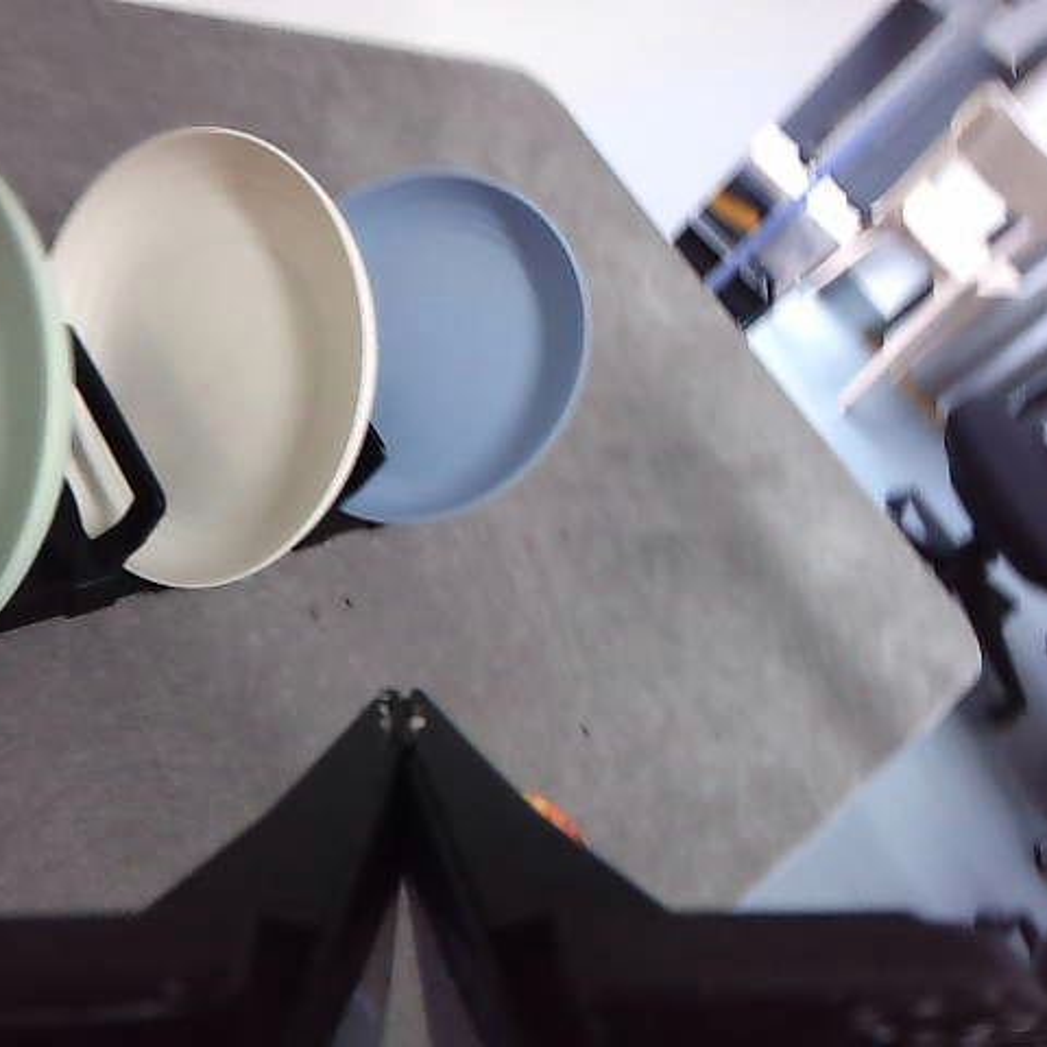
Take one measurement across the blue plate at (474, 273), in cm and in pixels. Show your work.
Real span ~ 18.4 cm
Edges: (465, 175), (465, 509)
Span in pixels = 509 - 175 = 334 px
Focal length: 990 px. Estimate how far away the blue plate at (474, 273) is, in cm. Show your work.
Depth = focal length * real span / span in pixels = 990 * 18.4 / 334 = 54.5 cm
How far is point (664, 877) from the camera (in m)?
0.560
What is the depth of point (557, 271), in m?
0.523
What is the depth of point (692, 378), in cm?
90.3
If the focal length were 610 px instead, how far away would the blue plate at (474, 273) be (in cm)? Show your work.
Depth = focal length * real span / span in pixels = 610 * 18.4 / 334 = 33.6 cm
